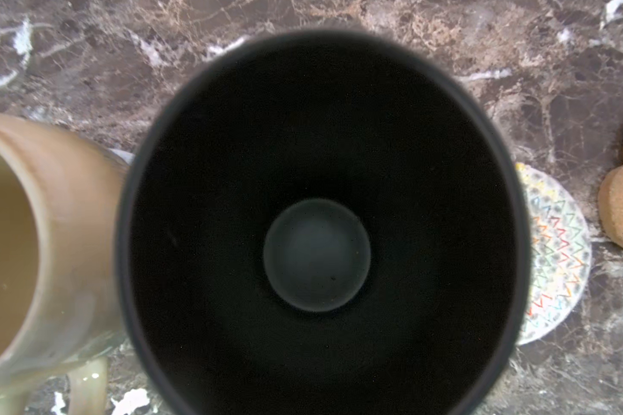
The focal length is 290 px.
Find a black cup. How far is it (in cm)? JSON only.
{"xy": [322, 238], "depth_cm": 15.3}
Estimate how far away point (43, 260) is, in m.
0.088
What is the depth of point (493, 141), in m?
0.061
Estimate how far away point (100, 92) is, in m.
0.186
